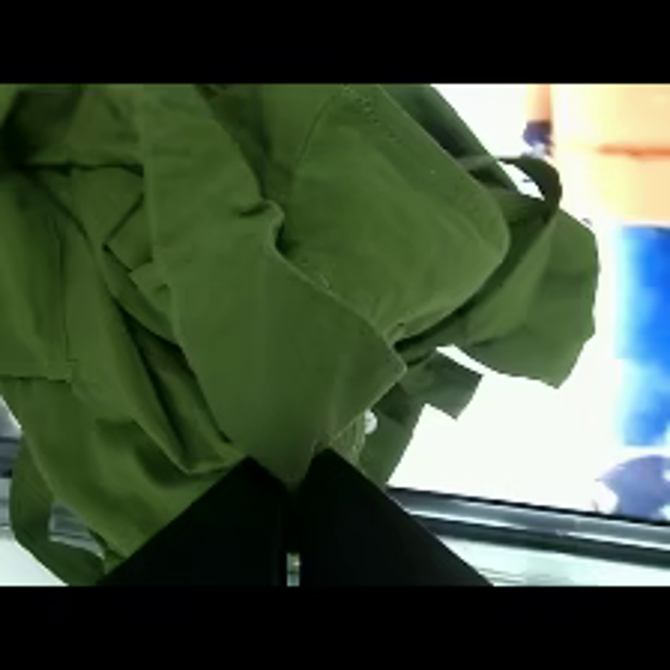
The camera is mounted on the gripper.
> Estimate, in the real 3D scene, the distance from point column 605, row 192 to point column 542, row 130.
4.6 cm
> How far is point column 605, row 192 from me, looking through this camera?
Maybe 35.9 cm.
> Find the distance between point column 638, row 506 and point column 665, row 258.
It's about 13.8 cm.
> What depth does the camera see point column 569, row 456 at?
39.3 cm from the camera.
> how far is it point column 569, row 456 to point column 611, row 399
Just about 4.0 cm.
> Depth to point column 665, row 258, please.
That's 35.8 cm.
